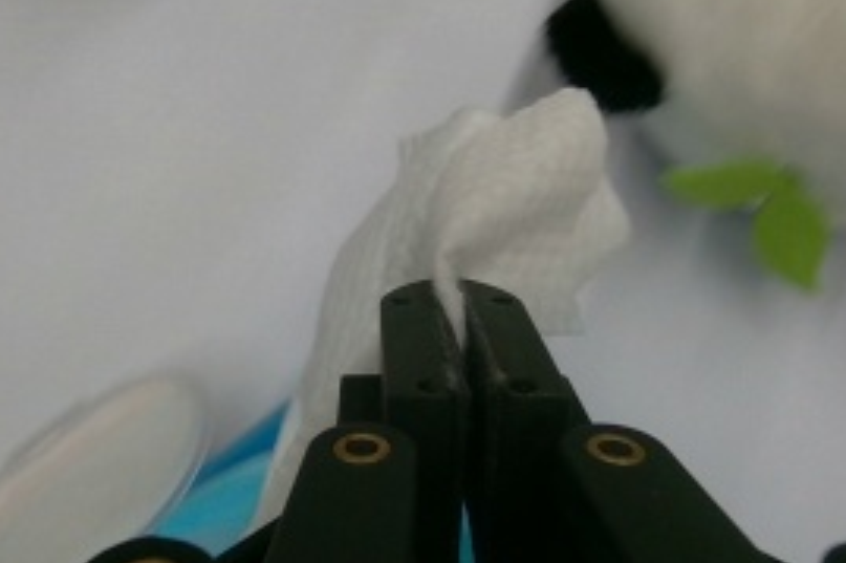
Input: I'd like to know the width of the green leaf seen at (787, 221). Measure in cm. Leave out the unit.
Output: 2.1
Input: Tell me the distance between the camera and the panda. Measure in cm. Leave out the unit.
Output: 14.7
